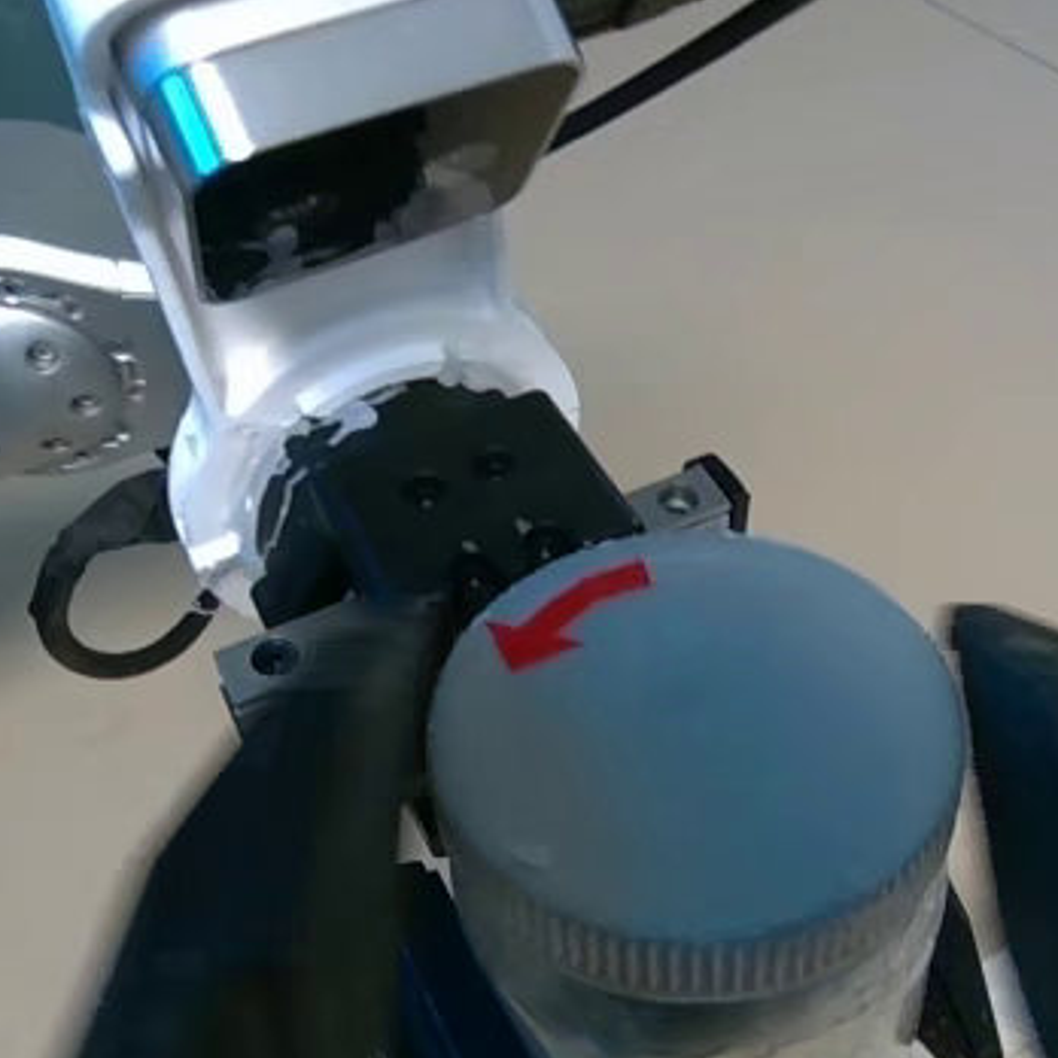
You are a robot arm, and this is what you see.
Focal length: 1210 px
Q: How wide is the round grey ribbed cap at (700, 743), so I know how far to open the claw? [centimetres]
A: 5.0 cm, roughly.
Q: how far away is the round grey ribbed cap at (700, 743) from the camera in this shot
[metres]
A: 0.116 m.
